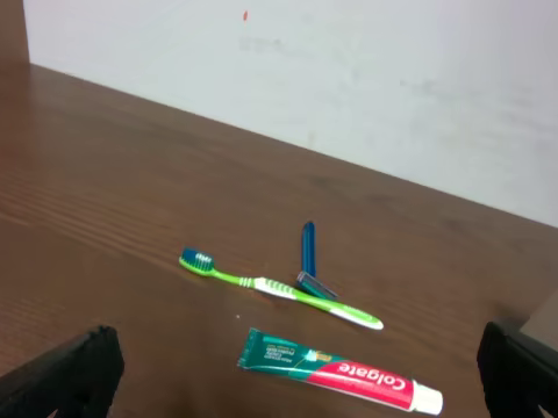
[request] Need depth of the spot at <140, 158> from the camera.
[reply] ~18.6 inches
[request] Need depth of the spot at <494, 29> from the camera.
[reply] ~18.9 inches
[request] Need depth of the spot at <227, 172> from the camera.
[reply] ~19.5 inches
[request] Need depth of the spot at <13, 150> from the camera.
[reply] ~16.8 inches
